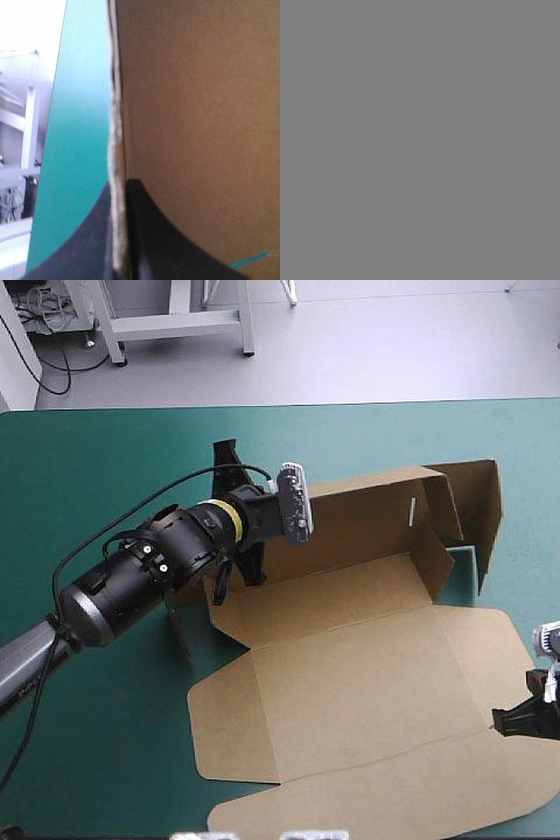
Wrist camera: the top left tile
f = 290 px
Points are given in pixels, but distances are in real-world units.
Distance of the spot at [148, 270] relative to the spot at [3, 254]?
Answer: 174 centimeters
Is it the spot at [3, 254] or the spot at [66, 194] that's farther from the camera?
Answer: The spot at [3, 254]
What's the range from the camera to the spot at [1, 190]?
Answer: 216 centimeters
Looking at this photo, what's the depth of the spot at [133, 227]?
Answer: 9 centimeters
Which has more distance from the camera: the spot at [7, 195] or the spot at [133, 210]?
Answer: The spot at [7, 195]
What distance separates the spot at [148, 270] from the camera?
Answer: 6 centimeters
